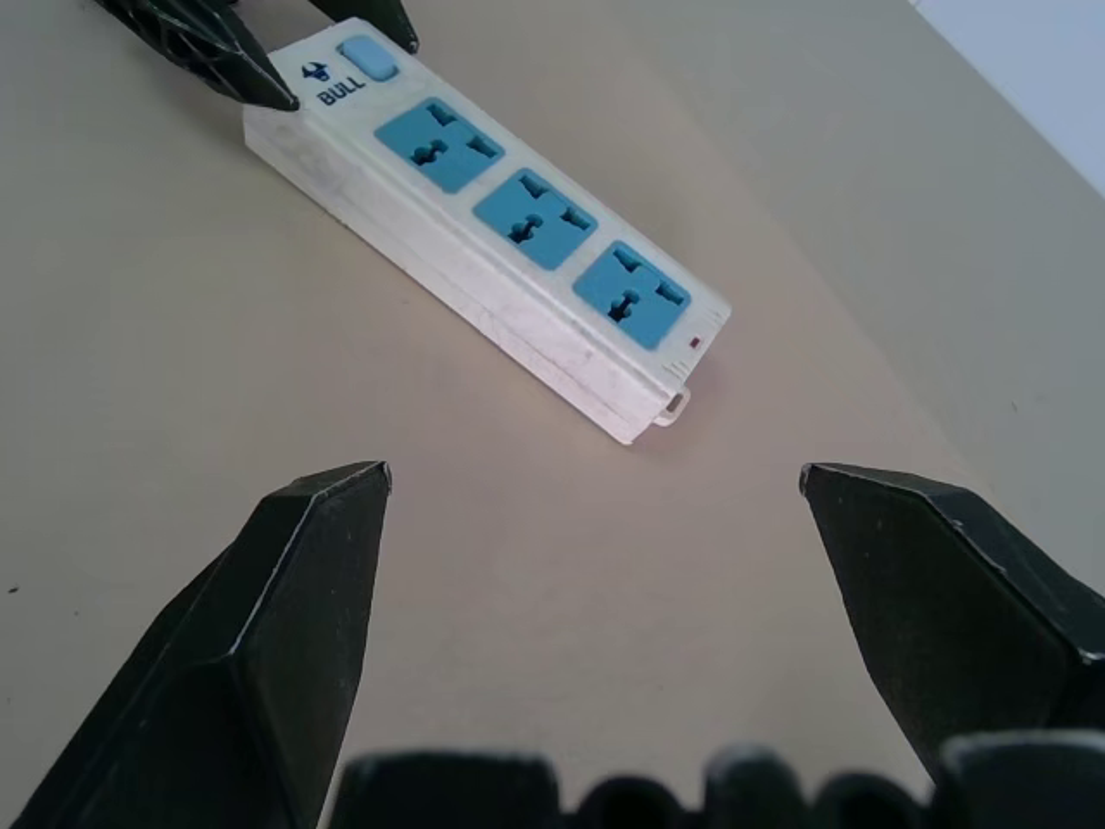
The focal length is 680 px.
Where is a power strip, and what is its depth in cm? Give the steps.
Pixel: (385, 145)
Edges: (272, 55), (684, 380)
Size in the image = sqrt((684 - 272)^2 + (380 - 55)^2) = 525 px
True size: about 17.4 cm
Depth = focal length * true size / size in the image = 680 * 17.4 / 525 = 22.5 cm
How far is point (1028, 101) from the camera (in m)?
0.486
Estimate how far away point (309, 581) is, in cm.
7.1
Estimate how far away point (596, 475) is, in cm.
23.6
